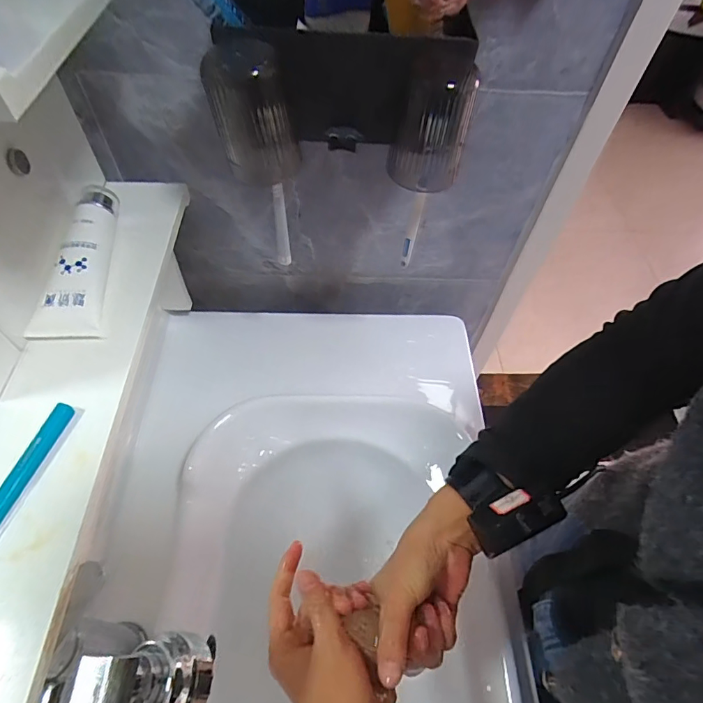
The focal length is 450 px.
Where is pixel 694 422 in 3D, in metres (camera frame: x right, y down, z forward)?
(0.194, 0.040, 0.252)

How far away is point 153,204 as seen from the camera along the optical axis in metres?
0.470

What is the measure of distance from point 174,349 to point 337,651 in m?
0.456

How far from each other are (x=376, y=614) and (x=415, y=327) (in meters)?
0.436

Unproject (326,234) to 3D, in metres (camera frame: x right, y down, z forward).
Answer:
(-0.036, -0.166, 0.633)

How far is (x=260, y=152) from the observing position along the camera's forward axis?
39.5cm

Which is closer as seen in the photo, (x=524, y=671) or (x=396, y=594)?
(x=396, y=594)

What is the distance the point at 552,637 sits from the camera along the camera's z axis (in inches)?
14.94

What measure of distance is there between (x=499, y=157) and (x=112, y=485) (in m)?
0.611

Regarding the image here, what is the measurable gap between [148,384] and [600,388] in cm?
52.9

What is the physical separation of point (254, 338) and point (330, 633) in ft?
1.429

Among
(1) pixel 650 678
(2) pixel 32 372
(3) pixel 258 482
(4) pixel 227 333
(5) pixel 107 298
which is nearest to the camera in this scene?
(1) pixel 650 678

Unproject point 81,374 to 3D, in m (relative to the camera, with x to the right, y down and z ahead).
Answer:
(-0.219, 0.019, 0.362)

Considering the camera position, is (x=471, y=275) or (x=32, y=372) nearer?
(x=32, y=372)

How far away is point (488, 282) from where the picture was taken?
28.69 inches

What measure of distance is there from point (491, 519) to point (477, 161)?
412 mm

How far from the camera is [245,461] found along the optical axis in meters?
0.560

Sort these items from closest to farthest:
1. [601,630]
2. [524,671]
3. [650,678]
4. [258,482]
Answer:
1. [650,678]
2. [601,630]
3. [524,671]
4. [258,482]

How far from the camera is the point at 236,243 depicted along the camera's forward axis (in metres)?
0.647

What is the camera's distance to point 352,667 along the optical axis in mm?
308

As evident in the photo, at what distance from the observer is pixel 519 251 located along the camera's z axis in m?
0.682

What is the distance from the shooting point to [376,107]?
409 millimetres

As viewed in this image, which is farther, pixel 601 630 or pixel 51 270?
pixel 51 270
